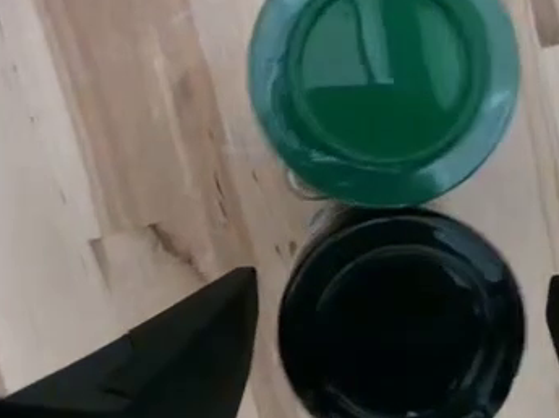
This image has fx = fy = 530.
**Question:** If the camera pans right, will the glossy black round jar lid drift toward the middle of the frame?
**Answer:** yes

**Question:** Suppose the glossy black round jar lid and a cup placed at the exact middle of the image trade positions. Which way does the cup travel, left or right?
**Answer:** right

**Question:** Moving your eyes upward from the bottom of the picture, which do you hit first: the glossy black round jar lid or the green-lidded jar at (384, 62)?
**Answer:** the glossy black round jar lid

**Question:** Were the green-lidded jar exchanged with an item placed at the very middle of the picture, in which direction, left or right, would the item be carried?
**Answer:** right

